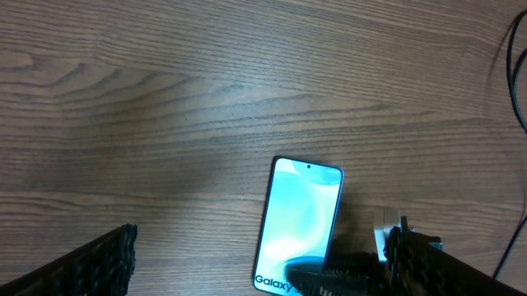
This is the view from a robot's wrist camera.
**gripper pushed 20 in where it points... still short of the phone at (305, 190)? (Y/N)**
N

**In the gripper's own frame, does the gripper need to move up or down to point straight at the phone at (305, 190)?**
down

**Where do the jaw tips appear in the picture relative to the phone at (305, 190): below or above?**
below

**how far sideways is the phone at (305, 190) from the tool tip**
4.7 cm right

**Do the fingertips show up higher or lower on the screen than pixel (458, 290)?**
higher

